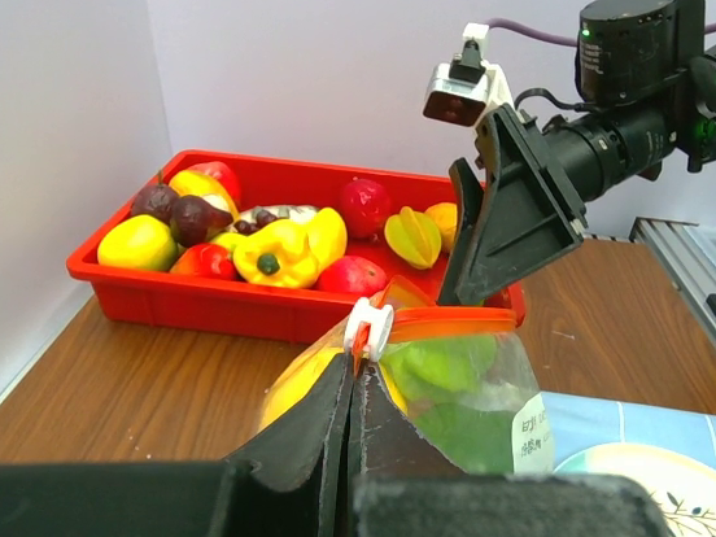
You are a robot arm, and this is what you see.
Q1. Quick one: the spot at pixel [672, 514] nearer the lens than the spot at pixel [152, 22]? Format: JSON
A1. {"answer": true}

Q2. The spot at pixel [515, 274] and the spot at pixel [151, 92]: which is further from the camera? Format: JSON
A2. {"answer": "spot at pixel [151, 92]"}

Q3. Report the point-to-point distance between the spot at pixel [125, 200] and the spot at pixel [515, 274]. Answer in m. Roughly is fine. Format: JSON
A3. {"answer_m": 0.55}

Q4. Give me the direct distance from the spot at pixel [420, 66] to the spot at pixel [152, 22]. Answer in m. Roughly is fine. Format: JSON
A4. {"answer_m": 0.37}

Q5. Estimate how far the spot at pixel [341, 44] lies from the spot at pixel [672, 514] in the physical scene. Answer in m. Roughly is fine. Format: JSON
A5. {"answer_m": 0.64}

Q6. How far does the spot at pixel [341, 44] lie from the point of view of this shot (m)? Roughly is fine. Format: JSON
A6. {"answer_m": 0.69}

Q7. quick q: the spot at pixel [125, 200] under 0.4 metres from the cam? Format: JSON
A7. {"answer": false}

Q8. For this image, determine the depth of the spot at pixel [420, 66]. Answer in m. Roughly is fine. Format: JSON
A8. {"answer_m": 0.69}

